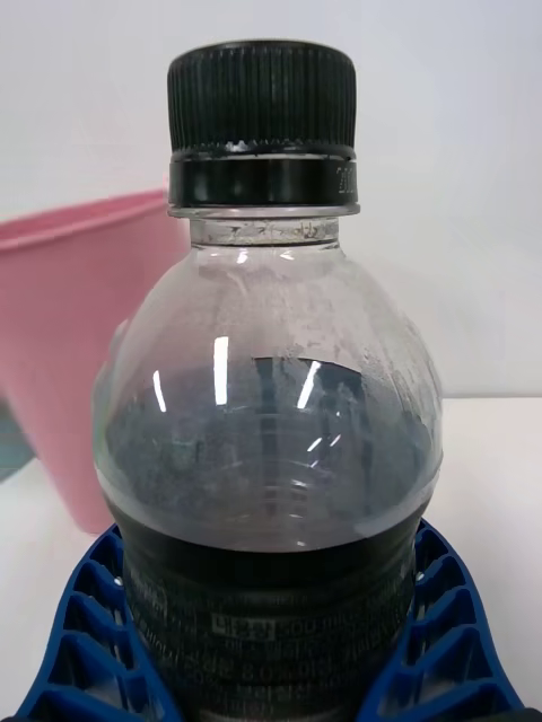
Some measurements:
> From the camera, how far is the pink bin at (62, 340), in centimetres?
25.6 cm
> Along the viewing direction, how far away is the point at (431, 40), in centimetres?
29.1 cm
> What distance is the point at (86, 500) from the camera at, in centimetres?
32.3 cm
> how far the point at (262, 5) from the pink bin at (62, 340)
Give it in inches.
10.4 in
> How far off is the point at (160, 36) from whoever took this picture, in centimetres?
32.4 cm
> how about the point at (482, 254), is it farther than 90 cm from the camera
No
